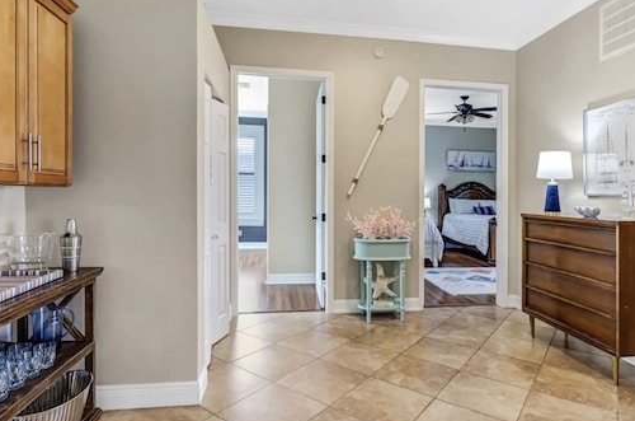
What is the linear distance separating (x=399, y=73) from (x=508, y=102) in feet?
4.07

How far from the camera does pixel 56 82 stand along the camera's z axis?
1.88m

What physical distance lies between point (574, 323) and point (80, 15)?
11.7 ft

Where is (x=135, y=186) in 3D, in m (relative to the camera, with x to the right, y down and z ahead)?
(-1.00, -0.14, 2.19)

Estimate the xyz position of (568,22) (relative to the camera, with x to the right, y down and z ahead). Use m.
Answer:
(2.20, -1.65, 3.25)

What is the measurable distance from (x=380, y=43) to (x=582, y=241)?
256cm

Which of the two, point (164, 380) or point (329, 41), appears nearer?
point (164, 380)

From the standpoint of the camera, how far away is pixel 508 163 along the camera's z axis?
13.2ft

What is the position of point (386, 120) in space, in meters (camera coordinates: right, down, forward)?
(0.71, -0.91, 3.86)

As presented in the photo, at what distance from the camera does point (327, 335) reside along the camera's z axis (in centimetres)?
328

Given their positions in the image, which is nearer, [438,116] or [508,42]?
[508,42]

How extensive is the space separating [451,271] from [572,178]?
2808mm

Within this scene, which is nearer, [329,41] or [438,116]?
[329,41]

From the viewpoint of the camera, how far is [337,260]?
12.7ft

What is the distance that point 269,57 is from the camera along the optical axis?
3.69 m

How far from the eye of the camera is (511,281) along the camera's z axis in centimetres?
403

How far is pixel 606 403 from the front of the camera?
2.13 metres

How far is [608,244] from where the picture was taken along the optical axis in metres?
2.31

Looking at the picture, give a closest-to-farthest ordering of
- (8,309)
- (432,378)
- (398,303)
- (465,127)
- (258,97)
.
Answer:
(8,309)
(432,378)
(398,303)
(258,97)
(465,127)

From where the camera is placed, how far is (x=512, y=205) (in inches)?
158

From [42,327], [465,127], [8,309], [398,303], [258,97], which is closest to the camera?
[8,309]

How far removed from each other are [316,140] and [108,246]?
298 cm

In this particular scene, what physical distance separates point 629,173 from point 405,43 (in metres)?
2.30
